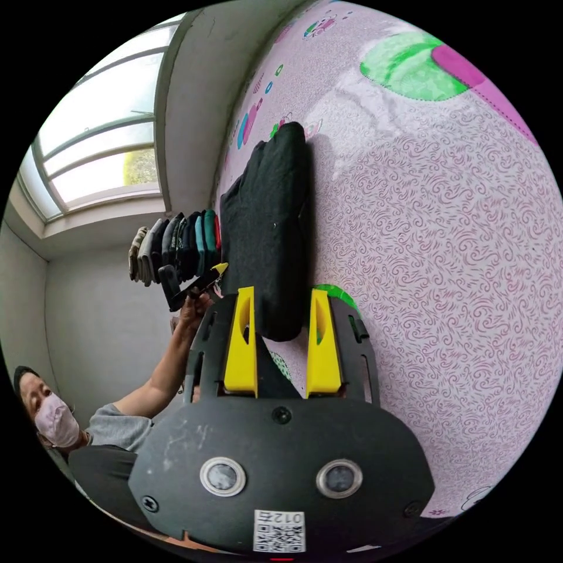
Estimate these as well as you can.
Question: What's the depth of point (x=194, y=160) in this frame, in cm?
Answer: 110.9

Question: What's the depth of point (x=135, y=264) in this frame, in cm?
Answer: 85.1

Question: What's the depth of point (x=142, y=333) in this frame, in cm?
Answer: 181.9

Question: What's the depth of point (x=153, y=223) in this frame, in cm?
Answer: 168.9

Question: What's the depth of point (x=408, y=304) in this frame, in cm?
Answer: 12.4

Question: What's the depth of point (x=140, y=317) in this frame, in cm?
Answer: 186.5

